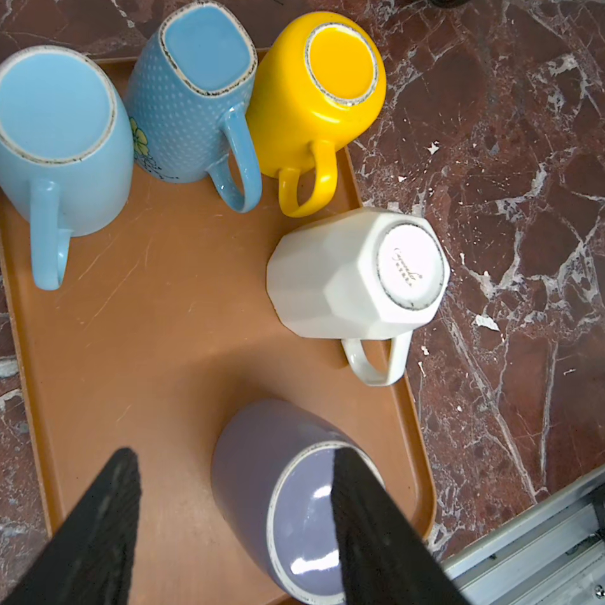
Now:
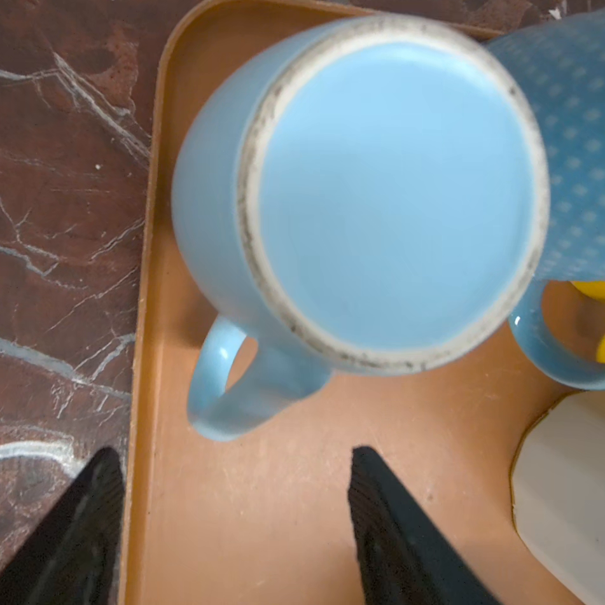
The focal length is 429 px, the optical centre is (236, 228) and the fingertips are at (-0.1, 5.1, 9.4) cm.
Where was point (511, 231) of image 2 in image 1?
[102, 105]
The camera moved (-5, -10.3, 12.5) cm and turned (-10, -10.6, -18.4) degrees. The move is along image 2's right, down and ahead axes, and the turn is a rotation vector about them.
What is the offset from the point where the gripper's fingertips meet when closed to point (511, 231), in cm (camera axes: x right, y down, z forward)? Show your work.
Same point in image 1: (102, 105)
Lens distortion: small
With the camera's turn undone = (102, 105) rotated by (10, 10.6, 18.4) degrees = (237, -1)
Shift in x = 237 - 511 = -274 px
Pixels from centre = 237 - 236 = 1 px
Depth = (focal length * move right - pixels from centre * move ahead) / shift = (429 * (-5) - 1 * 12.5) / (-274) = (-2145 - 12.5) / (-274) = -2157.5 / (-274) = 7.9 cm
Right of the camera = (x - centre x) * depth / focal length = (511 - 236) * 7.9 / 429 = 5.1 cm
Down from the camera = (y - centre y) * depth / focal length = (231 - 228) * 7.9 / 429 = 0.1 cm
Offset = (right, down, depth) - fingertips = (5.1, 0.1, 7.9) - (-0.1, 5.1, 9.4) = (5.2, -5.0, -1.5) cm
Between the fingers? no
